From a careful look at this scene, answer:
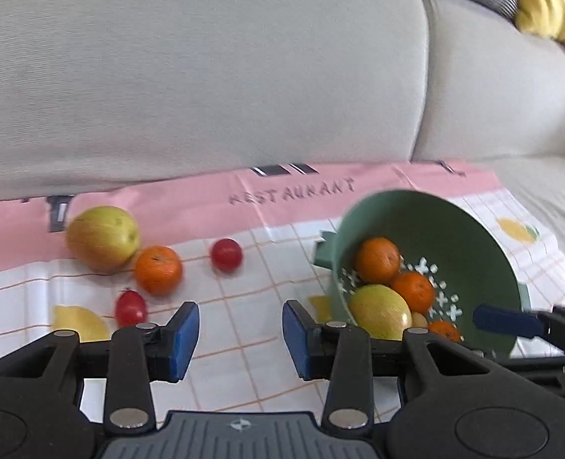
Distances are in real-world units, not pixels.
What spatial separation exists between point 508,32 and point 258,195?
65.2cm

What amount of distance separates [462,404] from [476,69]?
691 millimetres

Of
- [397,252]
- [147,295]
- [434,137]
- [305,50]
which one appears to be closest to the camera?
[147,295]

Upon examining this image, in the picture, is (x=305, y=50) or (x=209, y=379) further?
(x=305, y=50)

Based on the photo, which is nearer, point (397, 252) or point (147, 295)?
point (147, 295)

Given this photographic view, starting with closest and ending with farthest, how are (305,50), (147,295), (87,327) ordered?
(87,327) → (147,295) → (305,50)

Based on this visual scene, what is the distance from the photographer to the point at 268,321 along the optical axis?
323mm

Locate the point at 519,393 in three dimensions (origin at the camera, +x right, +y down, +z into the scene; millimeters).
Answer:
(52, 35, 63)

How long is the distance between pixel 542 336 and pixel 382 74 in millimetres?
423

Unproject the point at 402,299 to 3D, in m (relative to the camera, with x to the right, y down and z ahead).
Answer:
(0.104, 0.060, 0.304)

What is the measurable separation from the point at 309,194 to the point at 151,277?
0.225m

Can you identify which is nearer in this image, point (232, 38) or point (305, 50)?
point (232, 38)

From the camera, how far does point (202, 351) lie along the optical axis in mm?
292

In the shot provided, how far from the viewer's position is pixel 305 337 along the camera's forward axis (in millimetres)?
108

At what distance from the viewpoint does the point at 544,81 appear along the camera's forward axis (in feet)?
2.259

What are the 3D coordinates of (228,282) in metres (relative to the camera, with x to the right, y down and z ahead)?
(-0.050, 0.049, 0.343)

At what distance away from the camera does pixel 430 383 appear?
71 millimetres

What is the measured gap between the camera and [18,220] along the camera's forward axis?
0.336m

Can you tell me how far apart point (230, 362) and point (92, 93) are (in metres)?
0.316

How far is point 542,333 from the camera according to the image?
0.198 m

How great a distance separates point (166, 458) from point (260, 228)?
0.344 meters

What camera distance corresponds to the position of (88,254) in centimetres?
28.9

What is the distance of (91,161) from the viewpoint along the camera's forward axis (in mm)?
390
